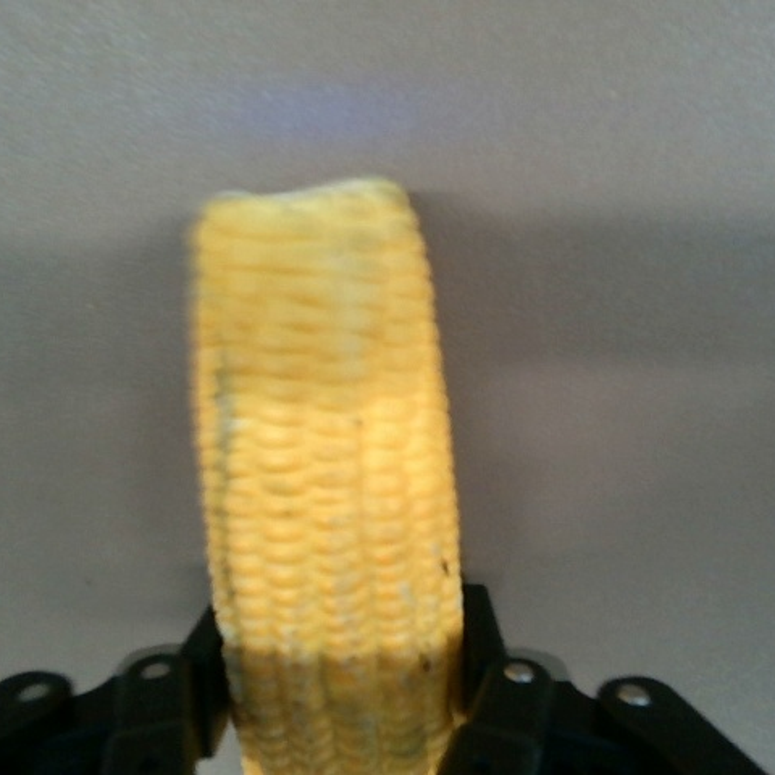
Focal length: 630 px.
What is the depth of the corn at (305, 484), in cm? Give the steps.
Actual size ≈ 4.7 cm
Endpoints: (204, 494), (450, 471)
Size in pixels = √((450 - 204)² + (494 - 471)²) = 247 px
Depth = focal length × actual size / size in pixels = 630 × 4.7 / 247 = 12.0 cm
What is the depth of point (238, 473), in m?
0.113
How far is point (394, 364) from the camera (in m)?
0.113
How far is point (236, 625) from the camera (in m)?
0.121
